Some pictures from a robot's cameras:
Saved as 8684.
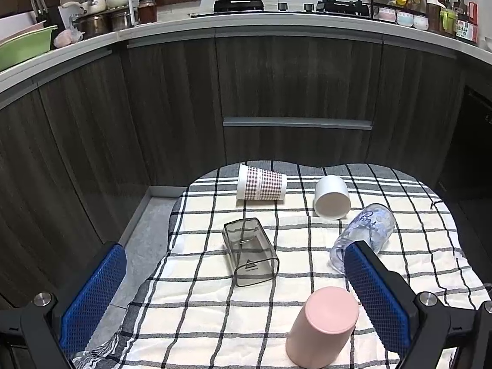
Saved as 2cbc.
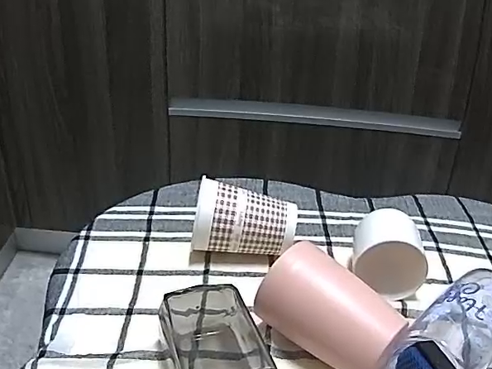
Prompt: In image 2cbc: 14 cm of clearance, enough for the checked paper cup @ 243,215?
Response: yes

